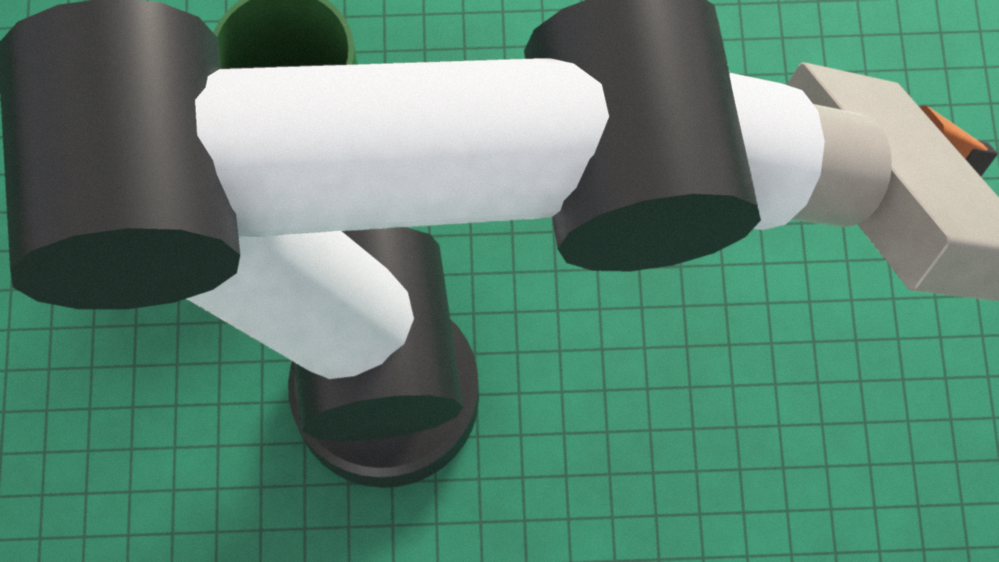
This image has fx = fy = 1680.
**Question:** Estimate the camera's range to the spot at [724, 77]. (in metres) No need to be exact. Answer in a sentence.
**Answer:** The scene depth at the spot at [724, 77] is 0.65 metres.

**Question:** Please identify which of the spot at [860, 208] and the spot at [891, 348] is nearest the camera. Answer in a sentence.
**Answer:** Between the spot at [860, 208] and the spot at [891, 348], the lens is nearest to the spot at [860, 208].

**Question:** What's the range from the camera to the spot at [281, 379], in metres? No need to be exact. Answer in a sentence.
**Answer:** Looking through the camera, the spot at [281, 379] is about 0.95 metres away.

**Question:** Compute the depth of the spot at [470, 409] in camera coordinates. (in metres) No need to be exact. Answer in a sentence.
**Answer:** The depth of the spot at [470, 409] is 0.91 metres.

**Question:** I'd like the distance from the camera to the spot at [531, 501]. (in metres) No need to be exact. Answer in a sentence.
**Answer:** Measured from the camera, the spot at [531, 501] is 0.93 metres away.

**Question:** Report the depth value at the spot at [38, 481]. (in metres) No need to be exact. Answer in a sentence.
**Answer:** The spot at [38, 481] sits 0.93 metres from the camera.

